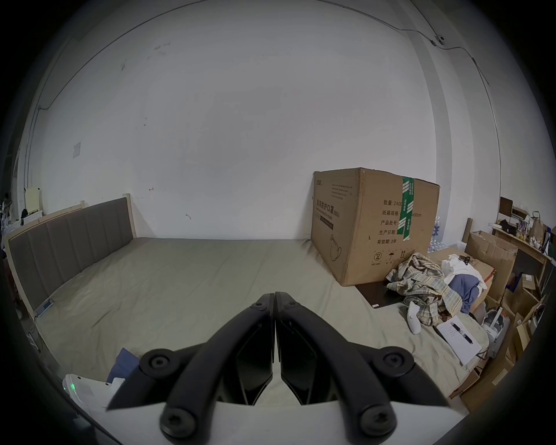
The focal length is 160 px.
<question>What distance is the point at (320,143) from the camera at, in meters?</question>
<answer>1.067 m.</answer>
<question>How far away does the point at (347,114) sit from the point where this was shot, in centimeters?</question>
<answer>100.6 cm.</answer>
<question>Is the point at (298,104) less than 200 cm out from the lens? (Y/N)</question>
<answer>Y.</answer>
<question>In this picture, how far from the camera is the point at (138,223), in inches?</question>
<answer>43.2 in.</answer>
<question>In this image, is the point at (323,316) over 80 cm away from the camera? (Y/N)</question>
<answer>N.</answer>
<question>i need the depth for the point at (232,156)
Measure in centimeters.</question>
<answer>105.0 cm.</answer>
